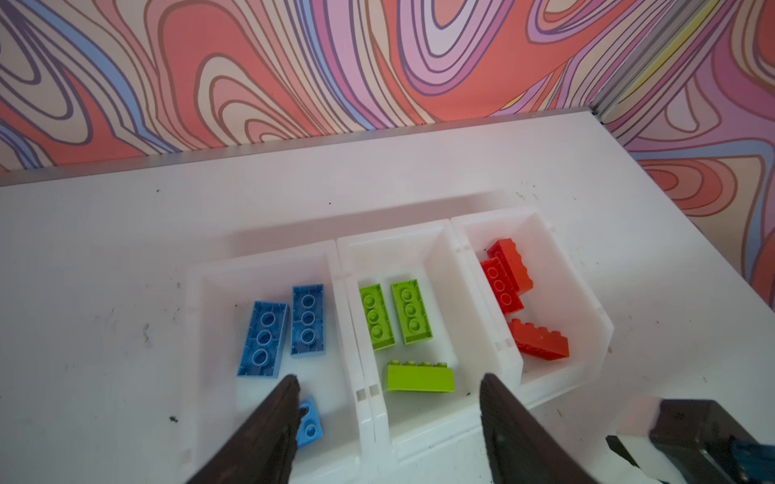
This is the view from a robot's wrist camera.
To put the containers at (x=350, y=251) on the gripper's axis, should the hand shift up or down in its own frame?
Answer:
Down
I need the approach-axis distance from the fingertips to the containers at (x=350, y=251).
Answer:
Roughly 6.3 inches
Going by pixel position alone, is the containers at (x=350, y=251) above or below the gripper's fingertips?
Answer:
Above
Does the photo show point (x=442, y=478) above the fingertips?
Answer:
No
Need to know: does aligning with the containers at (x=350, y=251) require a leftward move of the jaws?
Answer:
Yes
